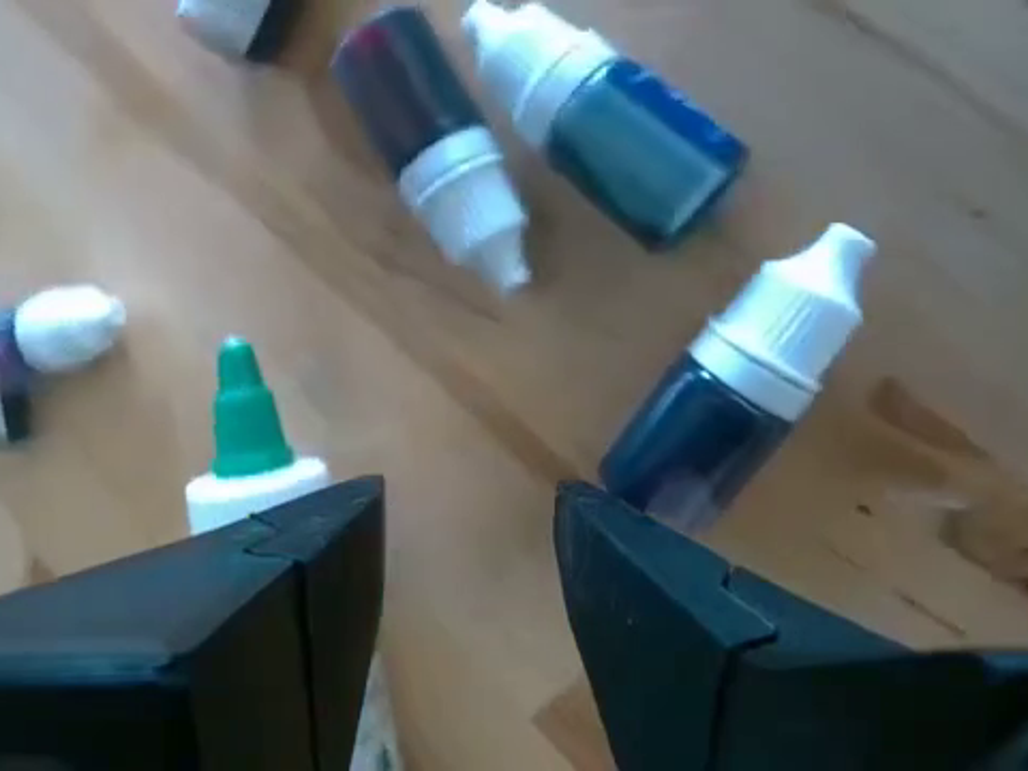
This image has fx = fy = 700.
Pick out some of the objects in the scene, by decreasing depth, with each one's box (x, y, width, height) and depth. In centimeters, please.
1. white glue bottle: [184, 338, 219, 433], 12.8 cm
2. small dropper bottle: [330, 6, 199, 285], 11.1 cm
3. small dropper bottle: [600, 225, 276, 306], 9.7 cm
4. small dropper bottle: [463, 0, 284, 248], 9.6 cm

